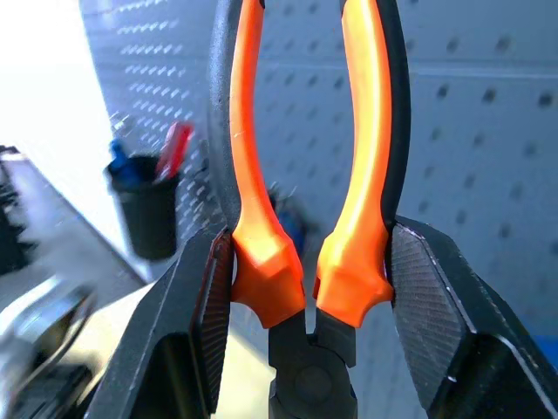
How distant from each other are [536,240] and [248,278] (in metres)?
0.21

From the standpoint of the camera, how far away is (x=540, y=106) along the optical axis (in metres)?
0.18

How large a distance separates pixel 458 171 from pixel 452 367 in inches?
7.50

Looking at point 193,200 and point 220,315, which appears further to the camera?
point 193,200

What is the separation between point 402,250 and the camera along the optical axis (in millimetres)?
85

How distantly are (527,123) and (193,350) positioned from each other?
213mm

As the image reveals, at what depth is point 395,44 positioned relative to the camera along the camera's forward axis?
8.9 centimetres

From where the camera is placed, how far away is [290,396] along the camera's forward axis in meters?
0.08

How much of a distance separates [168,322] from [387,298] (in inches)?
2.17

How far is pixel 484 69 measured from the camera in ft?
0.63

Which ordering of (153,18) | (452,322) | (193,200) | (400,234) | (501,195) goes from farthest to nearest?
(193,200)
(153,18)
(501,195)
(400,234)
(452,322)

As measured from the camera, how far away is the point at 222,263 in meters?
0.08

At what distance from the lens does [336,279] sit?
8.6cm

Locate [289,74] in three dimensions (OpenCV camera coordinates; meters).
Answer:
(0.015, -0.111, 0.286)

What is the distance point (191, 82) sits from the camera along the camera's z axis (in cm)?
40.6

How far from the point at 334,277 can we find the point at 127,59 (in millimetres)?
529

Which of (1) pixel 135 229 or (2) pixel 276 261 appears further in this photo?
(1) pixel 135 229

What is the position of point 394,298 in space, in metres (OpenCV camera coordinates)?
(0.032, 0.024, 0.090)

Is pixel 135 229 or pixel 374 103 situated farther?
pixel 135 229

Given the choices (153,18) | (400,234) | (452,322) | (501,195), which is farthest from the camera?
(153,18)

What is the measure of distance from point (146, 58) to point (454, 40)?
0.39m

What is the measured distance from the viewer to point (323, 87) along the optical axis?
0.27 metres

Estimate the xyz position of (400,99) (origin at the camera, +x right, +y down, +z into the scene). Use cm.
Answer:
(3.3, -2.8, 8.8)
